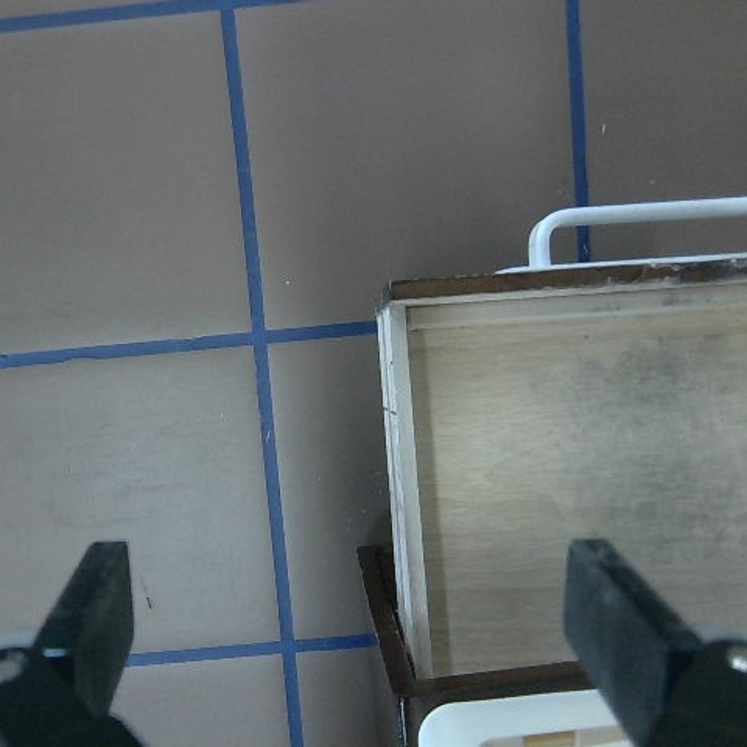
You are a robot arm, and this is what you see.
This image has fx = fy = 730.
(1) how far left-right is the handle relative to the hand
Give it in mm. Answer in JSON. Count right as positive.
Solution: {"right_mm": 206}
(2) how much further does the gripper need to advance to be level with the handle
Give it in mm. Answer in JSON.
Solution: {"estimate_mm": 243}
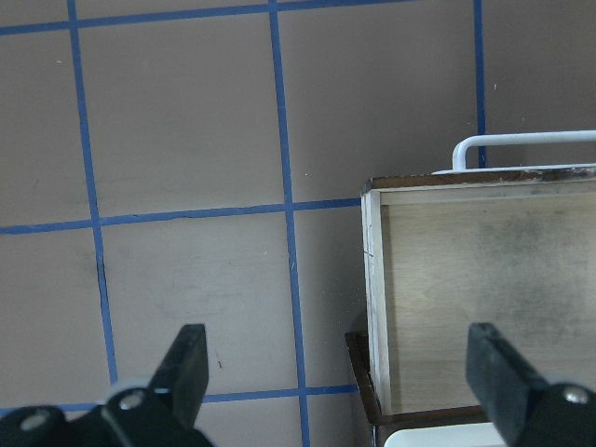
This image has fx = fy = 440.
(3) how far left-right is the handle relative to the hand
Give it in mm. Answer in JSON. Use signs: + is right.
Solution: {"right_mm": 218}
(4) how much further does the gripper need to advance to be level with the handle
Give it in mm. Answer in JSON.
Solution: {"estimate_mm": 244}
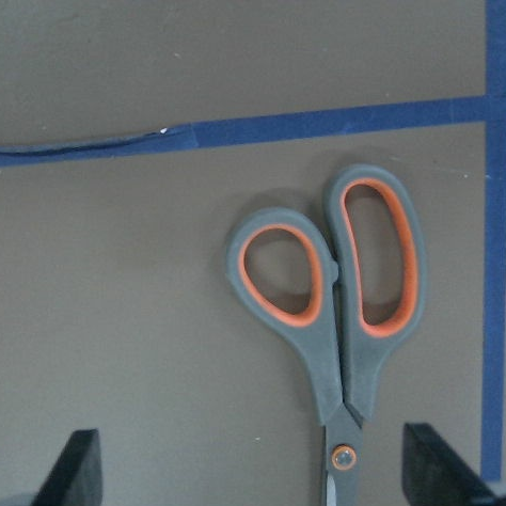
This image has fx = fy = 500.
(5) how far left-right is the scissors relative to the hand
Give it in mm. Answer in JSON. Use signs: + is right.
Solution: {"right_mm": 41}
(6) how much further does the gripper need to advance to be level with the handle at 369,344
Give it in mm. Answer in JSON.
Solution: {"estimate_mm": 41}
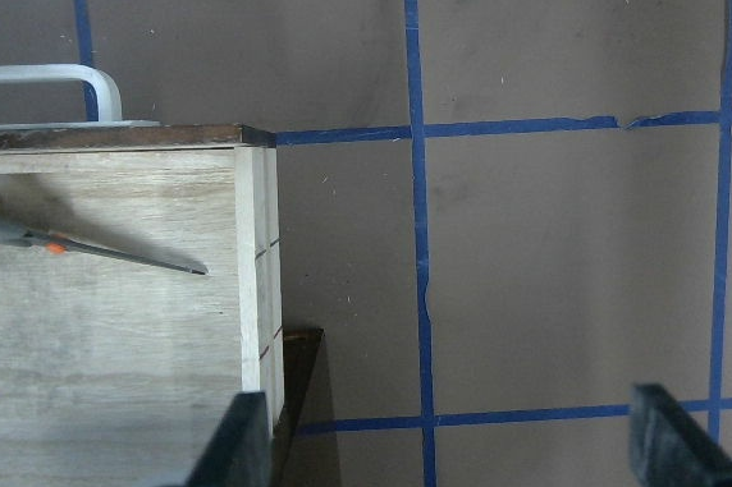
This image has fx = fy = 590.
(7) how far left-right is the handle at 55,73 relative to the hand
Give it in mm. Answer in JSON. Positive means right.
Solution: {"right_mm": -187}
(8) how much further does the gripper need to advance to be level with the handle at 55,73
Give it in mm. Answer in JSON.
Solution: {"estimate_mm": 147}
